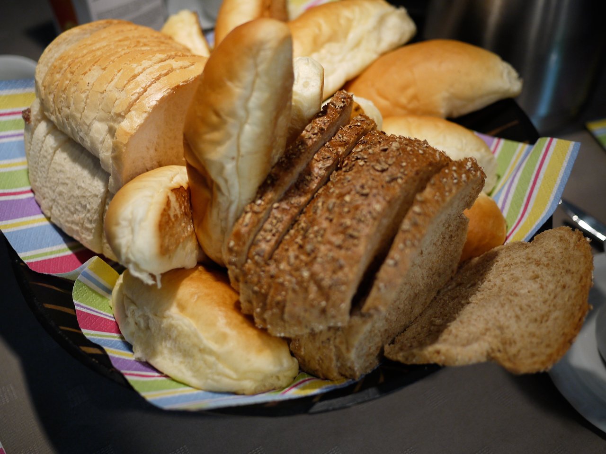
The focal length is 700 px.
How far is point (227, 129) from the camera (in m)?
0.35
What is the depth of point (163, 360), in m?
0.39
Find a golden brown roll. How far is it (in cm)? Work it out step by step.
Position in the image: (200, 333)
Edges: (115, 289), (291, 380)
Apparent span = √((291 − 115)² + (380 − 289)²) = 198 px
Actual span ≈ 10.7 cm
Depth = focal length × actual span ÷ apparent span = 700 × 10.7 ÷ 198 = 37.8 cm
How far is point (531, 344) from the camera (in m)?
0.36
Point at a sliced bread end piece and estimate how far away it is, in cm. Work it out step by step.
Position in the image: (507, 307)
Edges: (389, 358), (591, 265)
Apparent span = √((591 − 389)² + (358 − 265)²) = 222 px
Actual span ≈ 12.2 cm
Depth = focal length × actual span ÷ apparent span = 700 × 12.2 ÷ 222 = 38.5 cm
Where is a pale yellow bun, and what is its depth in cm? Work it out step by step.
Position in the image: (237, 126)
Edges: (205, 251), (265, 19)
Apparent span = √((265 − 205)² + (251 − 19)²) = 240 px
Actual span ≈ 12.0 cm
Depth = focal length × actual span ÷ apparent span = 700 × 12.0 ÷ 240 = 35.0 cm
